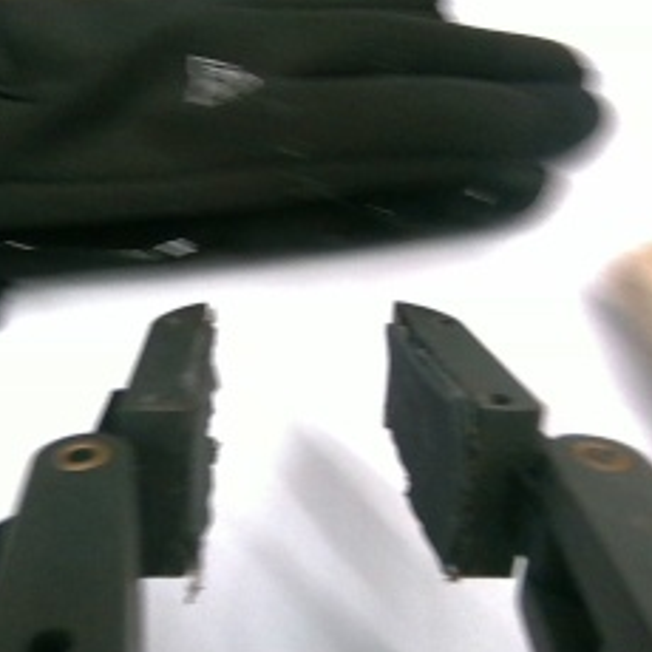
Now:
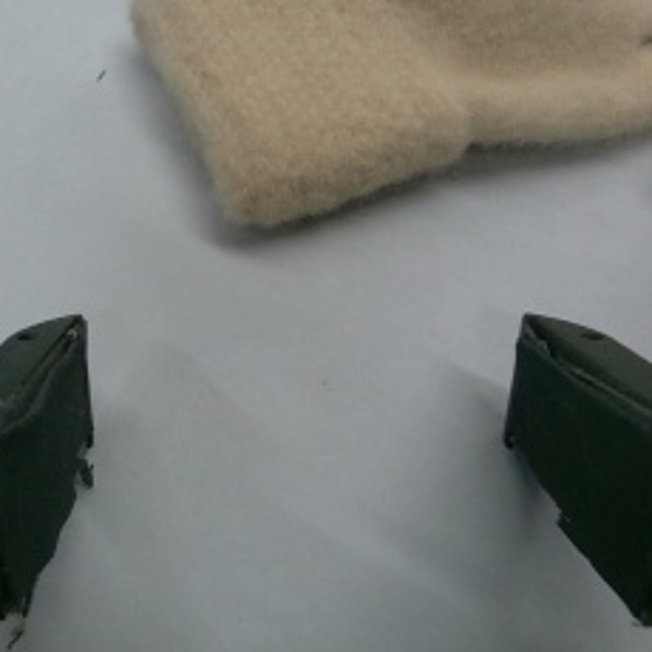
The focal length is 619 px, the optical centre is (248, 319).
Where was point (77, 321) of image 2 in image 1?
on the gripper
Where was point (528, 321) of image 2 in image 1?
on the gripper
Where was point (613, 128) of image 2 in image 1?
out of view
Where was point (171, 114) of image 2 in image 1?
[651, 386]
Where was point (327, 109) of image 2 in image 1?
out of view
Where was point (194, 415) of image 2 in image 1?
out of view
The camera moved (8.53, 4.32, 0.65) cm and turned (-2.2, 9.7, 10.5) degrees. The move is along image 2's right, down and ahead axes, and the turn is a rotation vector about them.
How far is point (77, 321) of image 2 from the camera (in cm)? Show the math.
Match in image 1: it moves with the camera, so can't triangulate
Depth: about 9.0 cm
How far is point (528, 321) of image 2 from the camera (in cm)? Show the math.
Match in image 1: it moves with the camera, so can't triangulate
Depth: about 8.8 cm
